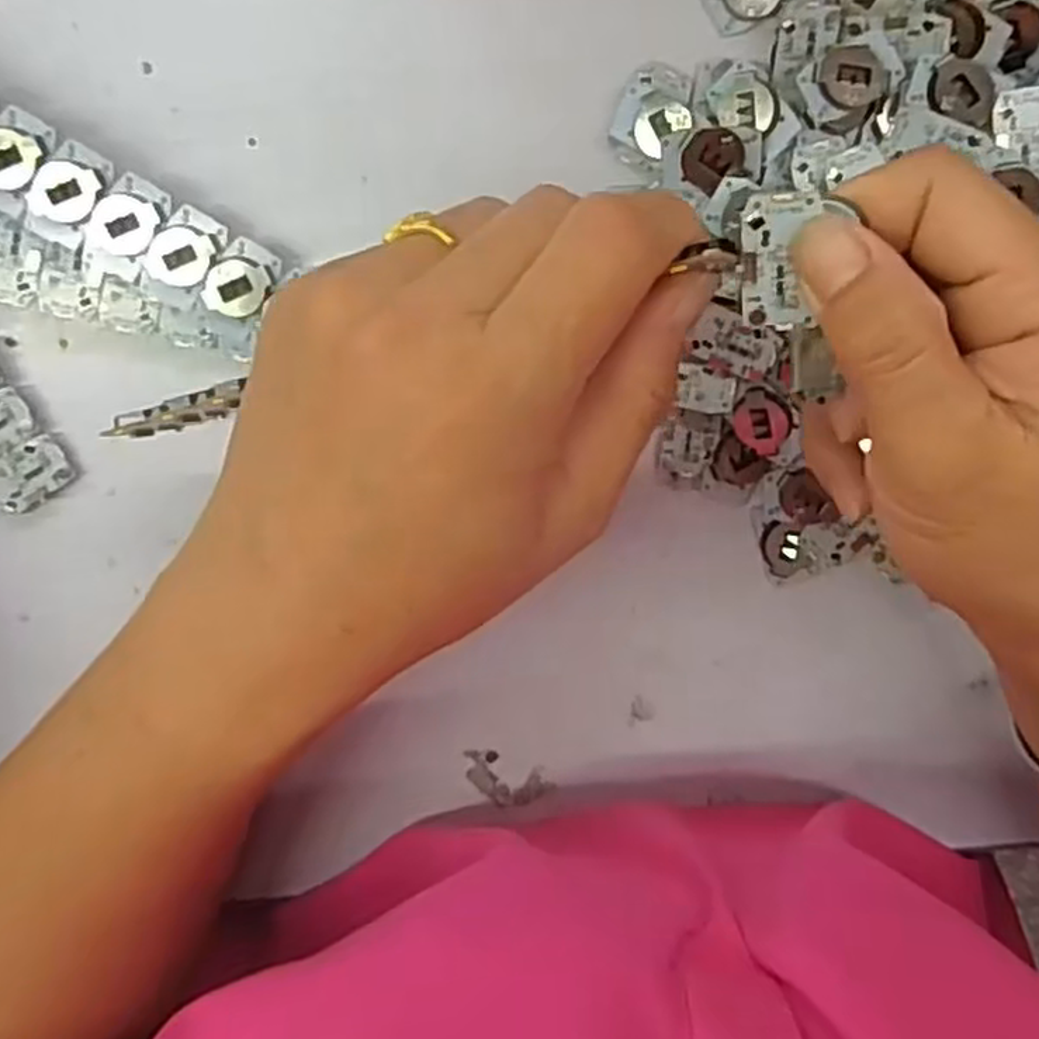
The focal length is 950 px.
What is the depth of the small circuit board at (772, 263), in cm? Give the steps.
Opposite edges: (783, 191), (775, 329)
Real size ≈ 3.0 cm
Size in pixels = √((783 - 775)² + (329 - 191)²) = 138 px
Distance = focal length · real size / size in pixels = 950 · 3.0 / 138 = 20.7 cm
